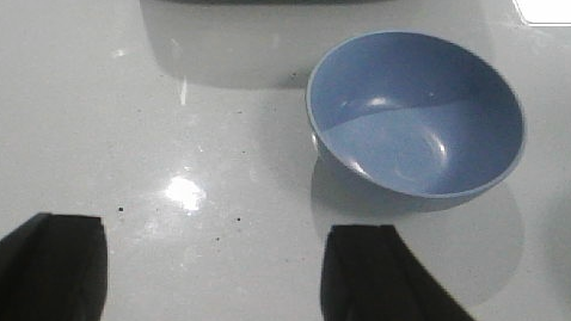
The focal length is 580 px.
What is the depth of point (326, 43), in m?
0.48
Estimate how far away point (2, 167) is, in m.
0.40
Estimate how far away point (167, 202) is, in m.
0.39
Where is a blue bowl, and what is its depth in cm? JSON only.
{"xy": [413, 116], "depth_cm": 42.6}
